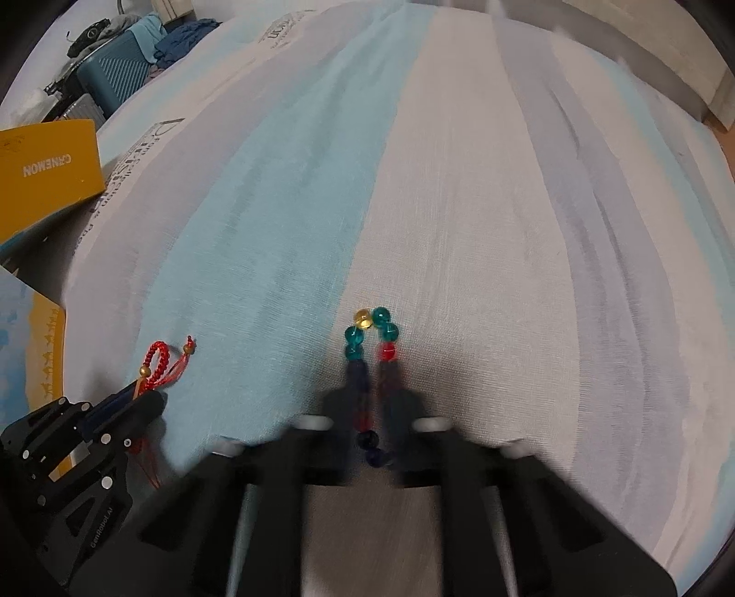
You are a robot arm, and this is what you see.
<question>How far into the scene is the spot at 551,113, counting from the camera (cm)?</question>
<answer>26.5 cm</answer>
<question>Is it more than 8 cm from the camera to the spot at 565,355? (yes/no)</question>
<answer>yes</answer>
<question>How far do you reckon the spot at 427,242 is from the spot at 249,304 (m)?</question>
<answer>0.116 m</answer>
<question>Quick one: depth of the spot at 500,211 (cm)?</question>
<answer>18.6 cm</answer>
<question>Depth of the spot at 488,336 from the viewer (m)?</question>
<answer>0.148 m</answer>
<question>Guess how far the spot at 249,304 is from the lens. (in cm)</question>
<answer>15.7 cm</answer>
